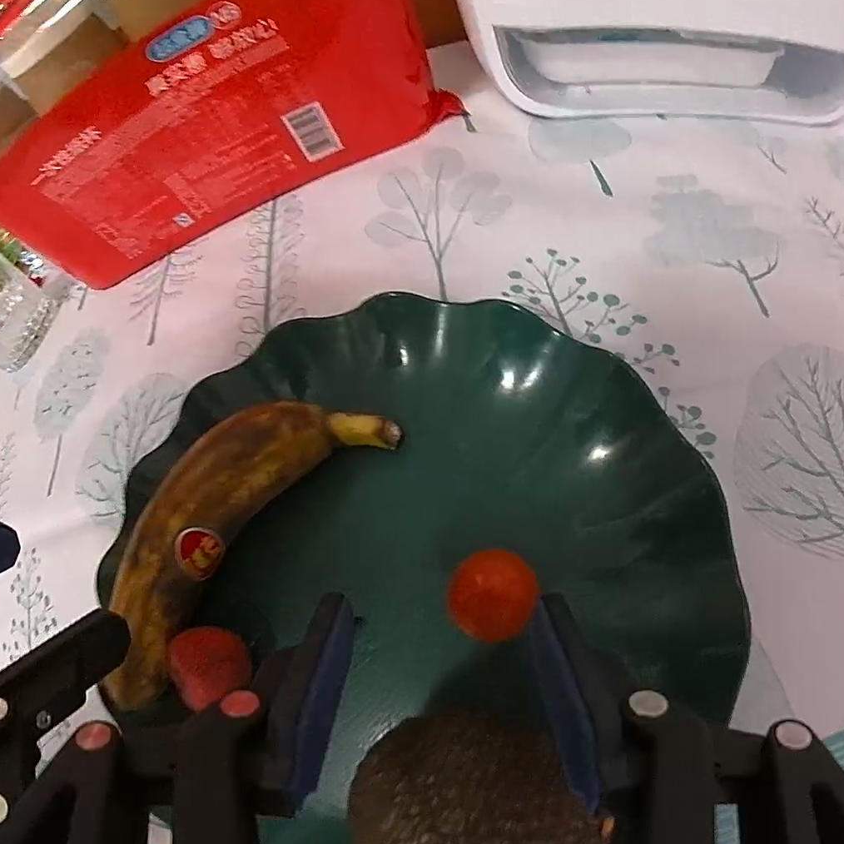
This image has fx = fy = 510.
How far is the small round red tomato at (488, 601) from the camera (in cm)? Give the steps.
Physical size ≈ 2.8 cm
Edges: (476, 639), (506, 550)
Apparent size = √((506 - 476)² + (639 - 550)²) = 94 px
Distance from the camera = focal length · physical size / apparent size = 510 · 2.8 / 94 = 15.2 cm
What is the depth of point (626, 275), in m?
0.20
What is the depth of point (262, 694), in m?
0.08
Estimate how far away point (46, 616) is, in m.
0.22
